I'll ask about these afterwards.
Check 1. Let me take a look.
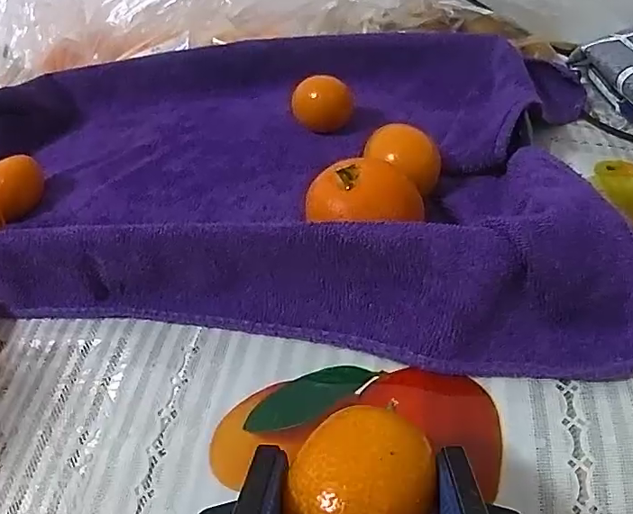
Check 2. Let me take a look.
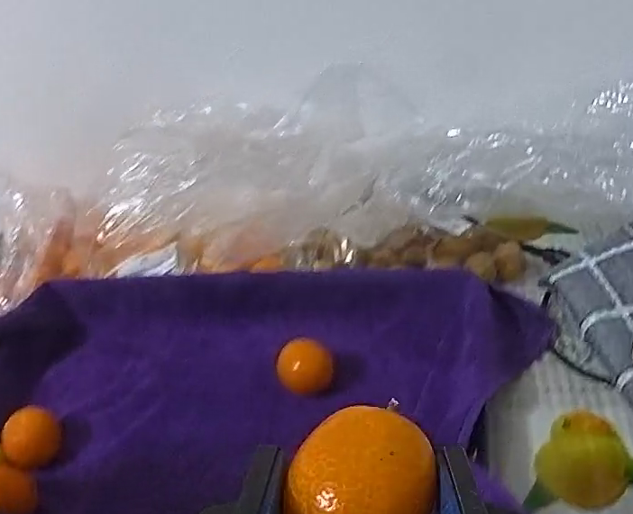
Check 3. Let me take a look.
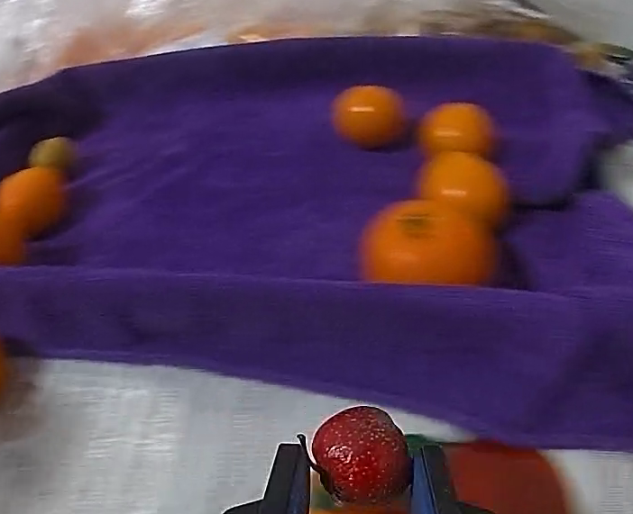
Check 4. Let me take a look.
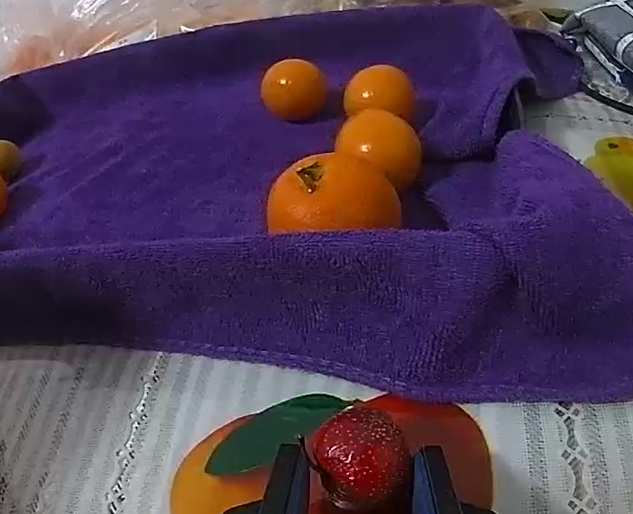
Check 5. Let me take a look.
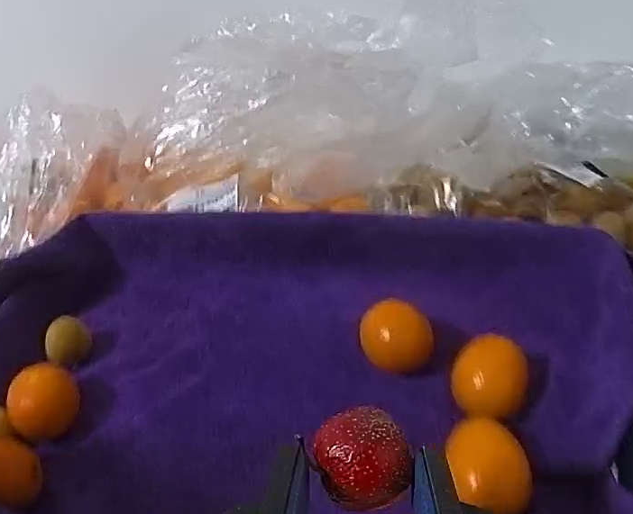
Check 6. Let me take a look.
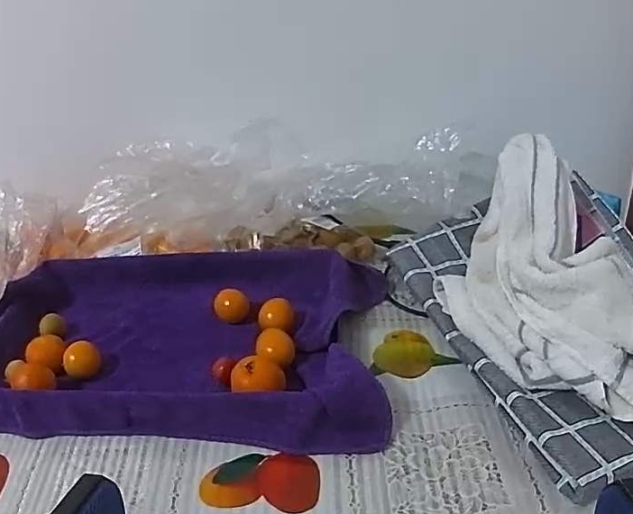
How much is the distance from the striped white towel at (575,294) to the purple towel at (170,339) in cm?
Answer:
34.8 cm
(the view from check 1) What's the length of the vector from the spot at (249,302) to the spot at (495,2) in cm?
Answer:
28.0 cm
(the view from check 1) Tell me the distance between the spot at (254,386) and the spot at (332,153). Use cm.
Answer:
13.9 cm
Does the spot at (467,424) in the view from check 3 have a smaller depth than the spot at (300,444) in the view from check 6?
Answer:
Yes
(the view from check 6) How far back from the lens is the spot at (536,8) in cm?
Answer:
55.5 cm
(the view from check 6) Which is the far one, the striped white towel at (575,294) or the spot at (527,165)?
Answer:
The spot at (527,165)
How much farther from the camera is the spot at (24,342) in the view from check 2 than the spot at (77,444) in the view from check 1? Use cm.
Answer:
20.3 cm
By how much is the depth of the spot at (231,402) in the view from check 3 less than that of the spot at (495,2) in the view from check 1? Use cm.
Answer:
16.0 cm
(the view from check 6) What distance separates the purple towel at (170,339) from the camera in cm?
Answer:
49.3 cm
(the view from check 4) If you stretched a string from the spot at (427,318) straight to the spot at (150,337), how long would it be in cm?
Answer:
9.0 cm
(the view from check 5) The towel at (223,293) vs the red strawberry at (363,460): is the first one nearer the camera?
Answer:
No
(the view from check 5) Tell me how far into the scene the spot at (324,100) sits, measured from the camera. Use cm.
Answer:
33.2 cm
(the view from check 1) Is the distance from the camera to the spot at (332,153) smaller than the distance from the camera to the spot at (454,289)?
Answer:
No
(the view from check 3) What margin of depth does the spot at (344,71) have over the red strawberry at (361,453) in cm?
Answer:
20.5 cm
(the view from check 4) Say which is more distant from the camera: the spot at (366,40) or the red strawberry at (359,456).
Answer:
The spot at (366,40)
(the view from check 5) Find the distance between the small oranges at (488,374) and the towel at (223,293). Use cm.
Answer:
16.4 cm
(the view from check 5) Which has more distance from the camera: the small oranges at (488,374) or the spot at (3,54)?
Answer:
The spot at (3,54)
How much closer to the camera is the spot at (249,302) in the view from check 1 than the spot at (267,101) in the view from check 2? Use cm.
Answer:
20.7 cm
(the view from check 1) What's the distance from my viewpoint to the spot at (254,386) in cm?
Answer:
17.1 cm
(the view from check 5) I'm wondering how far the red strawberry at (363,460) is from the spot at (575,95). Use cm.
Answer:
20.9 cm
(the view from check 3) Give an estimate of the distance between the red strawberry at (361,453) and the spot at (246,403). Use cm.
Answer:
7.3 cm
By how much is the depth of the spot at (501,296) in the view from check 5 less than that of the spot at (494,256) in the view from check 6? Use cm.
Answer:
22.7 cm
